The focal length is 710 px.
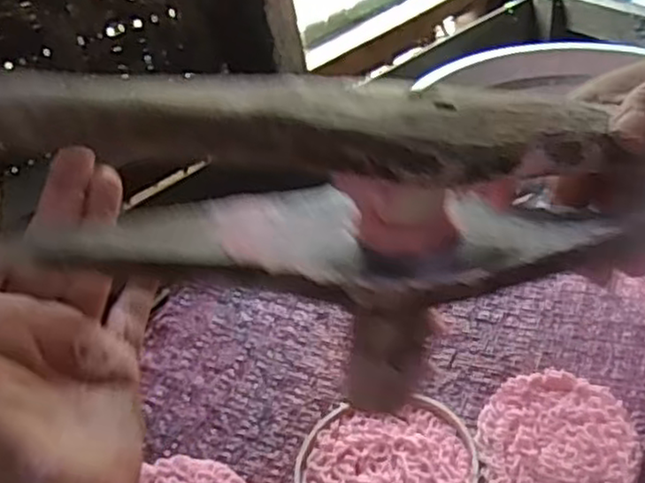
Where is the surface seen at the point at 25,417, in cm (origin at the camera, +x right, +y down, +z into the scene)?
(-9.5, 5.6, 25.3)

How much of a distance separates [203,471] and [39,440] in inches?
5.40

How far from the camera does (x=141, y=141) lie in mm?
218

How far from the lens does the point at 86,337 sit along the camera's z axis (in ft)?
0.947

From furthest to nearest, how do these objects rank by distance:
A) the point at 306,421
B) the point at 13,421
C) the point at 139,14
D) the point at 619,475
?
the point at 139,14, the point at 306,421, the point at 619,475, the point at 13,421

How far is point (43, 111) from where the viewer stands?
0.703 ft

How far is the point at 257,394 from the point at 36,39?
44.6 centimetres

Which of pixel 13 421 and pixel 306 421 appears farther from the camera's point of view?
pixel 306 421

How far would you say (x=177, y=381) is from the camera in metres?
0.424

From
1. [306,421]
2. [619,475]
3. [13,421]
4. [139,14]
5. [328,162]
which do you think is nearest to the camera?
[328,162]

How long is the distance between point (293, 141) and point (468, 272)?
77 mm

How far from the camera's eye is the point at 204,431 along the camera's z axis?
39.8cm

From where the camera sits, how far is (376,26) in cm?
87.3

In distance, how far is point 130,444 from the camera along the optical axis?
272 millimetres

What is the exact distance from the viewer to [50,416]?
263mm

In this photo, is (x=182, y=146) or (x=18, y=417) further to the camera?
(x=18, y=417)

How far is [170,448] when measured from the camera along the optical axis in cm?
39.3

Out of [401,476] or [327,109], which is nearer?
[327,109]

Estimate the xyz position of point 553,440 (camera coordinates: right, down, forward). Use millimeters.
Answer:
(118, 100, 357)

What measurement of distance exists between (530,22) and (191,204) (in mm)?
717

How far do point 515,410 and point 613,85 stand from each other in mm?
182

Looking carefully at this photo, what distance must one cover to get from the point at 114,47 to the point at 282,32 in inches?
6.63

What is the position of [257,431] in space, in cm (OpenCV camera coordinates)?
(-3.2, 9.9, 39.5)
